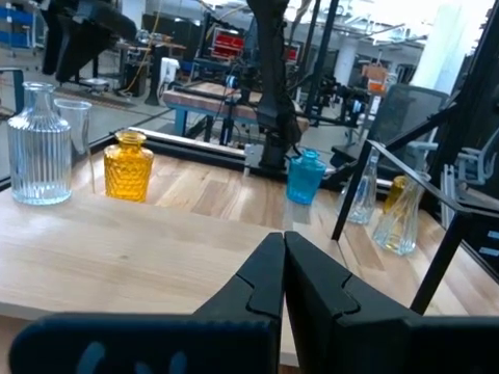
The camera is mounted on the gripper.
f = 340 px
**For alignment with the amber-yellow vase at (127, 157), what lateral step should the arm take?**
Left: 20.2 cm

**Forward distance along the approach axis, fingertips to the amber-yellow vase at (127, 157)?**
38.7 cm

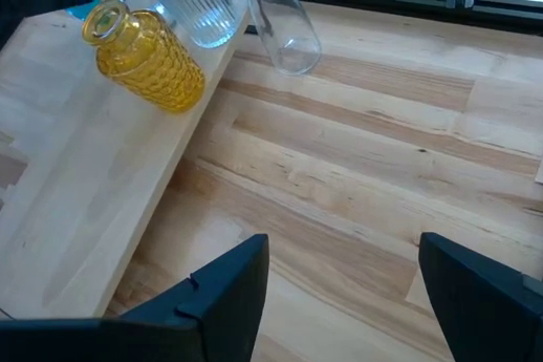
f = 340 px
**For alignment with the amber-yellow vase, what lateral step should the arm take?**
Left: 15.9 cm

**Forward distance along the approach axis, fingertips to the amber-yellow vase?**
21.2 cm

